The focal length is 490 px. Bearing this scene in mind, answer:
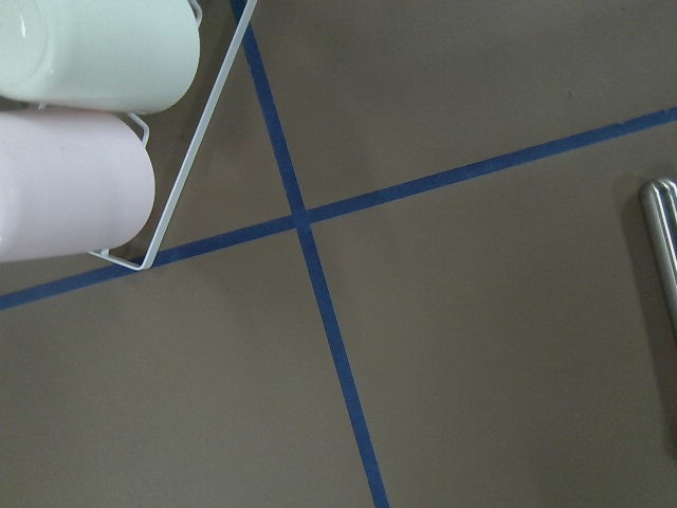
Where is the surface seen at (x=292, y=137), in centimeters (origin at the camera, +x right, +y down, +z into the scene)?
(-3.1, -8.0, 32.9)

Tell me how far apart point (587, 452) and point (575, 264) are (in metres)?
0.134

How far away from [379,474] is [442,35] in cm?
30.3

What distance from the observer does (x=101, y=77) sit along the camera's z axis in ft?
0.681

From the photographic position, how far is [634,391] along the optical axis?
34.4 cm

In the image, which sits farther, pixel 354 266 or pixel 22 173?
pixel 354 266

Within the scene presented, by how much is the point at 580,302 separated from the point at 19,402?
0.391 m

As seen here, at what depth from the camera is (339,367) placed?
13.34 inches

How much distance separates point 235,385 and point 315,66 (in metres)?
0.222

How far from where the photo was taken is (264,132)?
32.8 centimetres

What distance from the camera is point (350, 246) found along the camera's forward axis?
33.4 cm

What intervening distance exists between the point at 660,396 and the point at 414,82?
278 millimetres

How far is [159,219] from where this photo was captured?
33.0 centimetres

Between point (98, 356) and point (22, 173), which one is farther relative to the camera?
point (98, 356)

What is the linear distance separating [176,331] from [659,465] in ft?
1.158

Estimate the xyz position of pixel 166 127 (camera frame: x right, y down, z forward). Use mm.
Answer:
(-114, -86, 325)

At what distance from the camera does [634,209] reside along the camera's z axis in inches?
13.25

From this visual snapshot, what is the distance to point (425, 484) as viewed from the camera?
1.133ft

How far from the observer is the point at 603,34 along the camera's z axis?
32.9 centimetres

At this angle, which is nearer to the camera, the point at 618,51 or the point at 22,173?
the point at 22,173

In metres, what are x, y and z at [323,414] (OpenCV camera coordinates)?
(-0.011, 0.109, 0.340)
